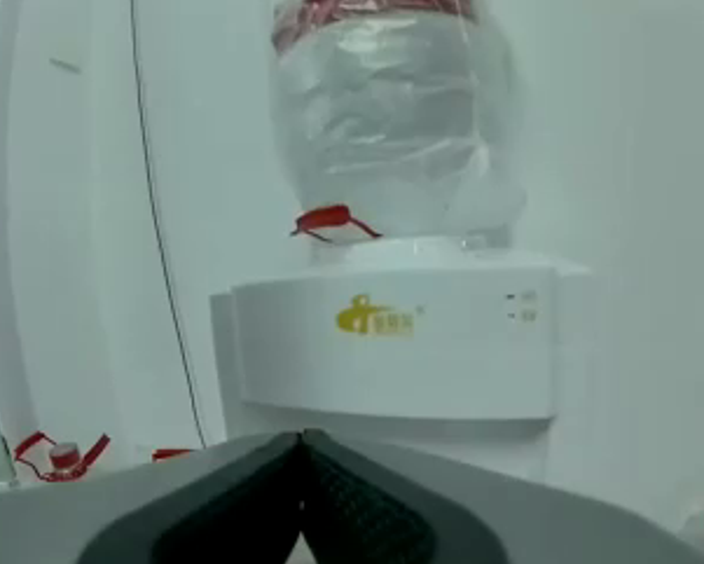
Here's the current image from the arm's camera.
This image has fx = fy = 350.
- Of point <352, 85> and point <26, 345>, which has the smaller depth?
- point <352, 85>
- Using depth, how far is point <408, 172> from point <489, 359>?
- about 16.0 cm
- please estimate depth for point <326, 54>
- about 27.2 cm
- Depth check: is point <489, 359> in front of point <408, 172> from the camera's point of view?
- yes
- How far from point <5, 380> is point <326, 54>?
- about 88.3 cm
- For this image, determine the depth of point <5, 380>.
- about 54.4 cm
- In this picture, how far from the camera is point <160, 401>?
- about 72.4 cm
